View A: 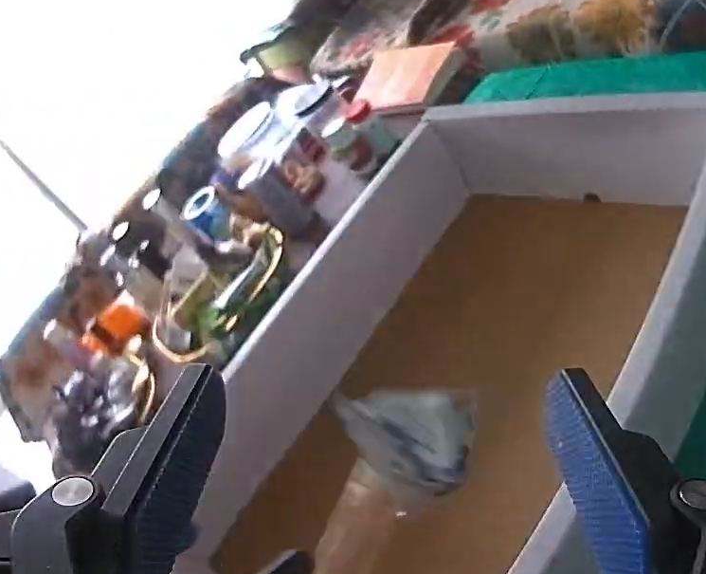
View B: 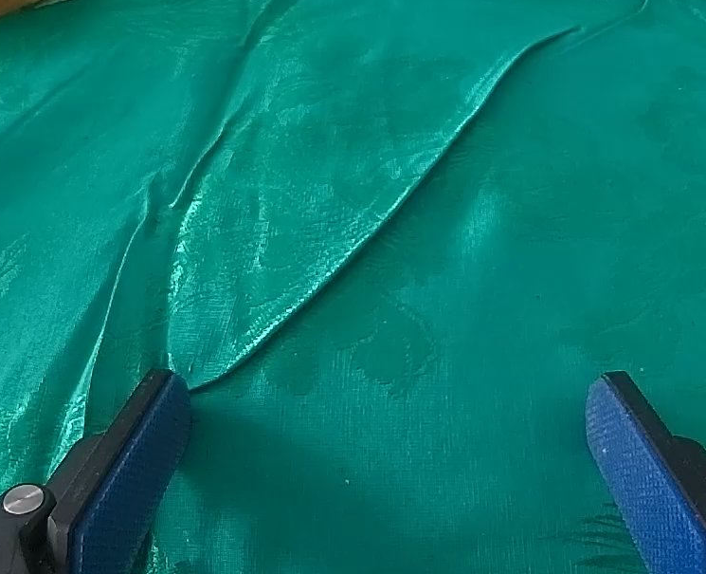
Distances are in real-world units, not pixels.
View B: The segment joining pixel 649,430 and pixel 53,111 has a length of 0.193 metres.
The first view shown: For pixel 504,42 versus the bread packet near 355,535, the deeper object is pixel 504,42.
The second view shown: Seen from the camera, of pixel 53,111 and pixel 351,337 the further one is pixel 53,111.
